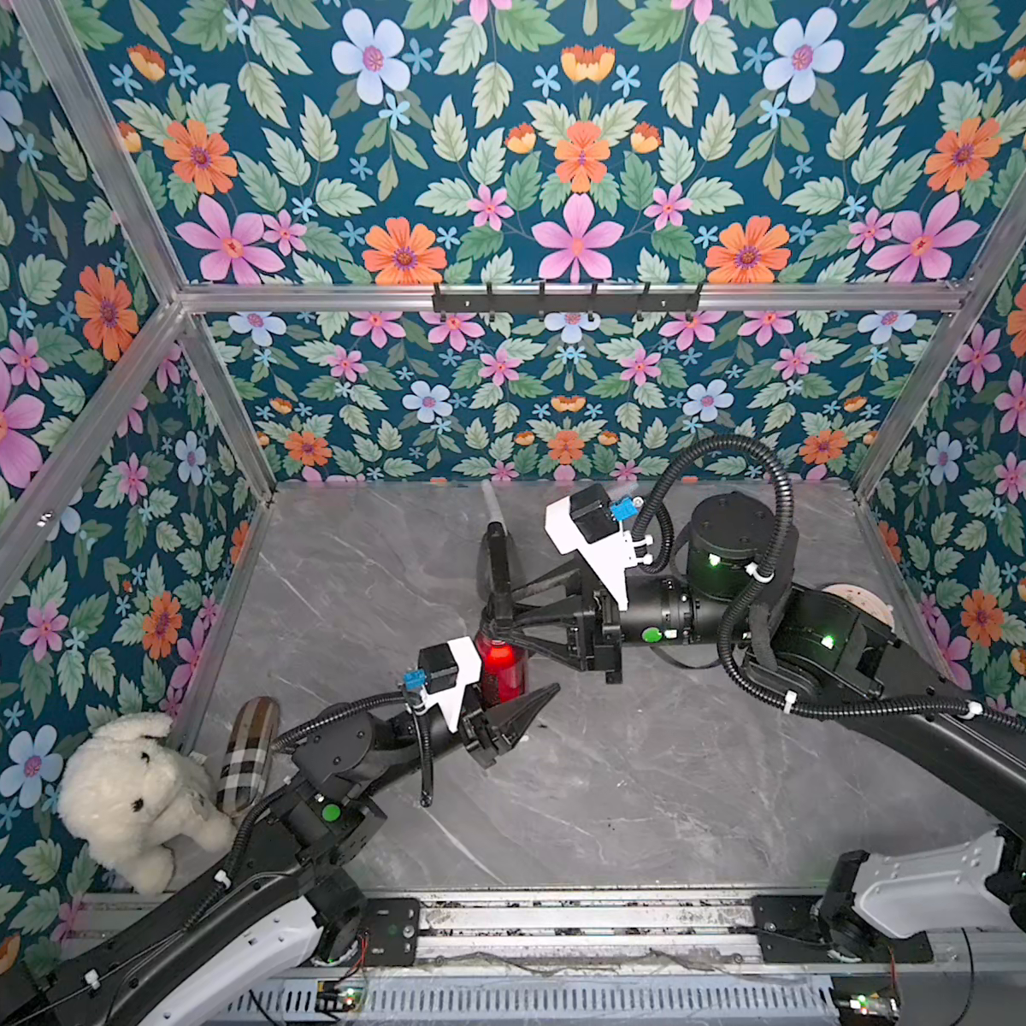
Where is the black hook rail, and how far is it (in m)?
(488, 303), 0.930 m
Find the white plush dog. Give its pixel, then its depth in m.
(129, 797), 0.677 m
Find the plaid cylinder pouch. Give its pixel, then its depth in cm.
(242, 783), 83.5 cm
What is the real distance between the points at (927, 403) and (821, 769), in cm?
65.0
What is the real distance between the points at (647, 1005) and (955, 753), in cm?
50.3
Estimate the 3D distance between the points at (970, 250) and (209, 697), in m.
1.31
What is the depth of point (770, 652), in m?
0.45
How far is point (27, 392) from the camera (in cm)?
70.0
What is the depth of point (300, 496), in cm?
123.1
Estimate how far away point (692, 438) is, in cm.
119.0
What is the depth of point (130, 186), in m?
0.82
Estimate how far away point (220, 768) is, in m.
0.86
